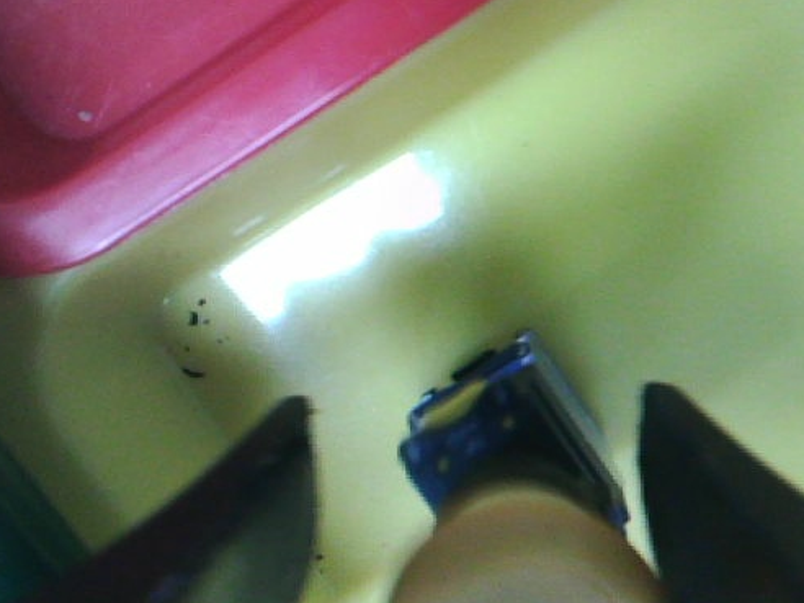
Operator: To bring the yellow tray at (703, 157) to the red plastic tray at (156, 23), is the motion to the right or to the left in the image? Answer in JSON.
Robot: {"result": "left"}
Operator: Avoiding the red plastic tray at (156, 23): gripper up or down in frame? Answer in JSON.
Robot: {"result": "down"}
Operator: In the image, to move the red plastic tray at (156, 23) to the yellow tray at (703, 157), is the direction down or up? Answer in JSON.
Robot: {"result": "down"}
